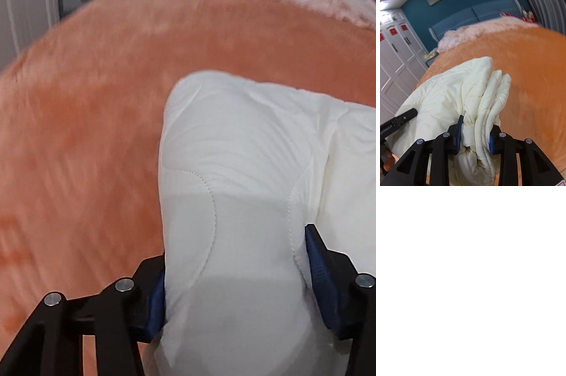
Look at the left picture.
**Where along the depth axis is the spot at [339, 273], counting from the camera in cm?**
Close to 7.4 centimetres.

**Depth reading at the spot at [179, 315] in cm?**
8.5 centimetres, roughly.

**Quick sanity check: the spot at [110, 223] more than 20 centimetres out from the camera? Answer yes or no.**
Yes

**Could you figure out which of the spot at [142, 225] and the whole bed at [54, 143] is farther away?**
That's the whole bed at [54, 143].

